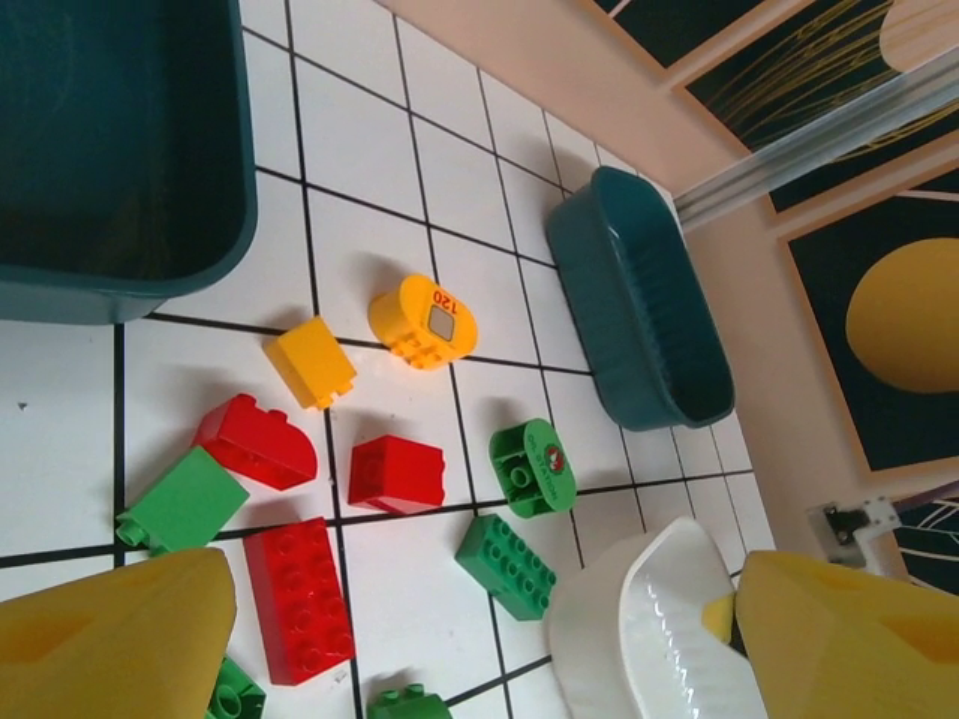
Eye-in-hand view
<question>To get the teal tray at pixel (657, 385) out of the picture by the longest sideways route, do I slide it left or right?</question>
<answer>left</answer>
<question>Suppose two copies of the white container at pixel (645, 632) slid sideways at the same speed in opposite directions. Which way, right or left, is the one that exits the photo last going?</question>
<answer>left</answer>
